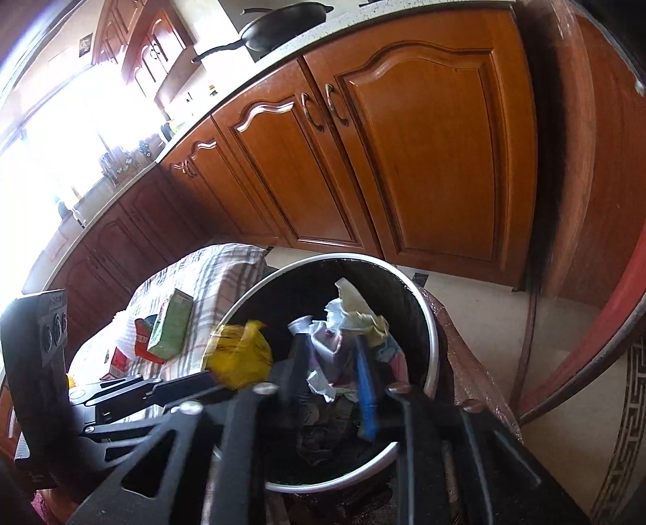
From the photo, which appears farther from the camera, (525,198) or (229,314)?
(525,198)

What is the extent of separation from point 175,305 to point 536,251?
31.52 inches

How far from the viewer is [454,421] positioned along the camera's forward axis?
0.06 meters

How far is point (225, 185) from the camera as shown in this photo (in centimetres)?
99.4

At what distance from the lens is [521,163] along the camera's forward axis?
0.33 m

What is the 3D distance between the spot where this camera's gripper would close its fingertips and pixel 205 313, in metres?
0.21

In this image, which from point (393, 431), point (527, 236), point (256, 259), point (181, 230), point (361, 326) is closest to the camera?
point (393, 431)

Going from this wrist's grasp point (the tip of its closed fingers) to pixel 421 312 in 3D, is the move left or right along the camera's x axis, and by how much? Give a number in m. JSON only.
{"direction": "right", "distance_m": 0.063}

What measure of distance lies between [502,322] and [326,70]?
765 millimetres

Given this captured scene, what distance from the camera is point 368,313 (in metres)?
0.13

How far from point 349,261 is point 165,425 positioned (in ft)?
0.63

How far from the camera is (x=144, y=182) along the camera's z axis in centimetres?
118.2

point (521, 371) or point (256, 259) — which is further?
point (521, 371)

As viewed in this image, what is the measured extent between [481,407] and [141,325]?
0.38m

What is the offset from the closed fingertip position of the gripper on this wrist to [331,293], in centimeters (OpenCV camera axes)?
(0.2, -2.0, 12.5)

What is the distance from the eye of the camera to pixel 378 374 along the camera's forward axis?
0.09 meters

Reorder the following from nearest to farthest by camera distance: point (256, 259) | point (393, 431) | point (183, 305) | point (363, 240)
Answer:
point (393, 431) < point (183, 305) < point (256, 259) < point (363, 240)

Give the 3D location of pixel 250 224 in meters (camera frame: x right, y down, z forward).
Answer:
(-0.374, -0.256, 1.147)

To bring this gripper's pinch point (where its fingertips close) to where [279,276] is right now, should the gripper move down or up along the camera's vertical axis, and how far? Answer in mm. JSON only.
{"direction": "up", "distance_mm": 37}

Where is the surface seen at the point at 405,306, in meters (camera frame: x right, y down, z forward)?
(0.064, 0.024, 0.199)

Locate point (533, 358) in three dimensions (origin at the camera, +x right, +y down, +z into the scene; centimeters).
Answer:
(50.1, 19.8, 43.1)

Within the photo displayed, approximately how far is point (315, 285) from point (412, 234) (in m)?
0.51

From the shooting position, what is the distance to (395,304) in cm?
21.3

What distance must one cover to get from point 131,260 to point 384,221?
152.4 centimetres

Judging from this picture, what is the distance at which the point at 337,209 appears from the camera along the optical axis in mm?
754

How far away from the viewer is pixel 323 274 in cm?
24.4

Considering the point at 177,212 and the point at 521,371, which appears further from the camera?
the point at 177,212
